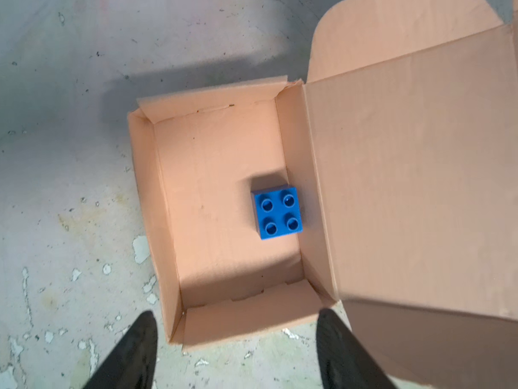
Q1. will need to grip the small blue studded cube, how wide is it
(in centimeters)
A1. approximately 3.3cm

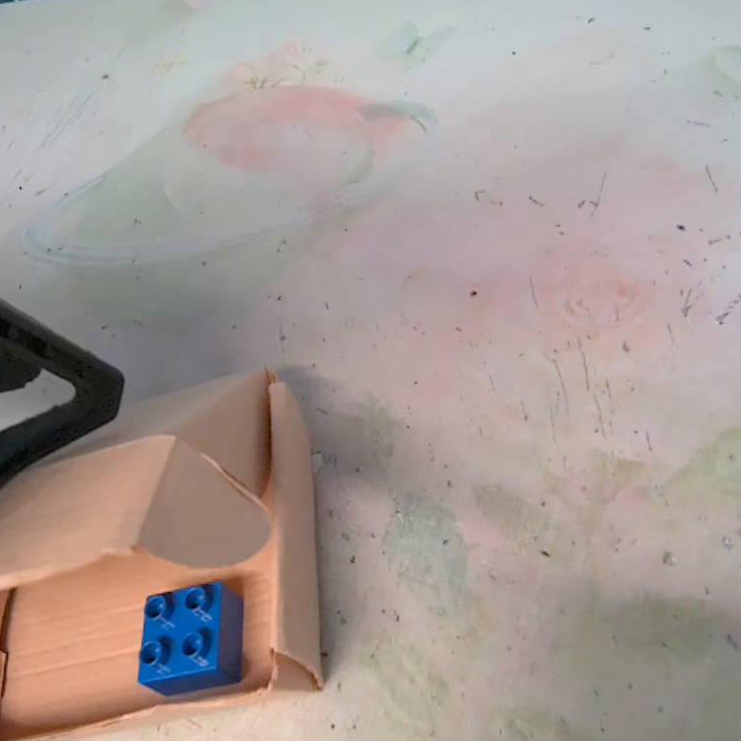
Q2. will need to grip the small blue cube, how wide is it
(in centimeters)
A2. approximately 3.5cm

